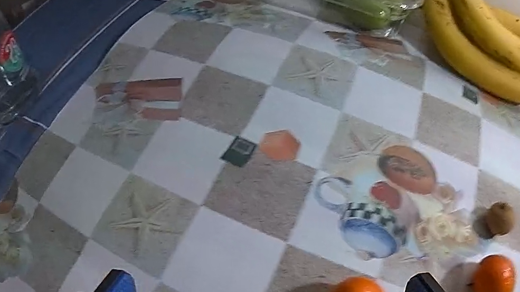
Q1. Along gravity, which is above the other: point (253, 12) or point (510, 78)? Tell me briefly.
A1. Point (510, 78) is higher.

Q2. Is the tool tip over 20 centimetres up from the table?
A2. No.

